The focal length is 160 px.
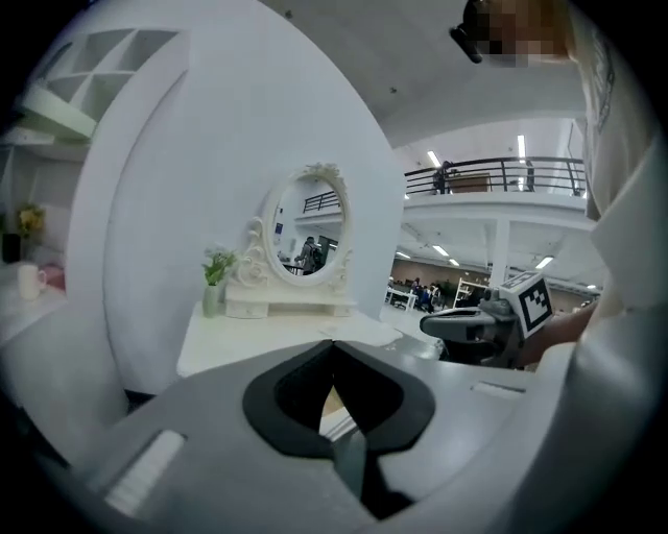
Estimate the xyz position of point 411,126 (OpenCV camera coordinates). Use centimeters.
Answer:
(203.8, -367.9, 311.7)

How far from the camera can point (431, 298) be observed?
566.1cm

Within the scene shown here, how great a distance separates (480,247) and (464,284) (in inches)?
82.70

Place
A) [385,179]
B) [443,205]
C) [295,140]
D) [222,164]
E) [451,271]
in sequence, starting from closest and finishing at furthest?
[222,164] → [295,140] → [385,179] → [443,205] → [451,271]

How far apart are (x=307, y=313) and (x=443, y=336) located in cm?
77.6

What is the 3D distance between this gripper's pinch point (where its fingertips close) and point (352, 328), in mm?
766

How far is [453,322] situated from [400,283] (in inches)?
241.90

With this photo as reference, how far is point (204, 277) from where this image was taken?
0.61m

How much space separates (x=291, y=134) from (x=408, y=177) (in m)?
4.12

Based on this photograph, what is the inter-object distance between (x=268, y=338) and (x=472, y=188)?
4.22 m

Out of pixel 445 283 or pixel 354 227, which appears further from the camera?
pixel 445 283

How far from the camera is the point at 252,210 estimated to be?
700 millimetres

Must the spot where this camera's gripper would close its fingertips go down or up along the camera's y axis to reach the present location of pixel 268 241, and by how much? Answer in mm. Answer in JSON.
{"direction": "up", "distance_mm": 169}

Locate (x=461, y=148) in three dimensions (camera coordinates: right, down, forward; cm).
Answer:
(347.9, -320.2, 300.5)

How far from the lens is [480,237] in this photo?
3.13 m

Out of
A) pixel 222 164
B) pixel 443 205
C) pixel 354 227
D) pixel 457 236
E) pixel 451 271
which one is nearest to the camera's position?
pixel 222 164

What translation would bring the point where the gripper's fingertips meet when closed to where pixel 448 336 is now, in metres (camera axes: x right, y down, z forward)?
(0.149, 0.046, 0.070)

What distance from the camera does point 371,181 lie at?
114.7 cm

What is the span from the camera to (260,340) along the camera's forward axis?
49.0 centimetres

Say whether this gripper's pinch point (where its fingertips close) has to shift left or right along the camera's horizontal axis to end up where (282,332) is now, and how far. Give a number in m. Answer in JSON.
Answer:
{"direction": "left", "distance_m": 0.220}

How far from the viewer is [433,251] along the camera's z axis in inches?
193.06

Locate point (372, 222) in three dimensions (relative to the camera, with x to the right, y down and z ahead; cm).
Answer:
(29.6, -33.9, 121.1)

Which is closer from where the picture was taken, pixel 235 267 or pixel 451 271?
pixel 235 267

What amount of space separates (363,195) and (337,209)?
0.26 metres

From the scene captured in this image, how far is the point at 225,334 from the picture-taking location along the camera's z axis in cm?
45.2

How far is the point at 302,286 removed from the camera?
88.9 cm
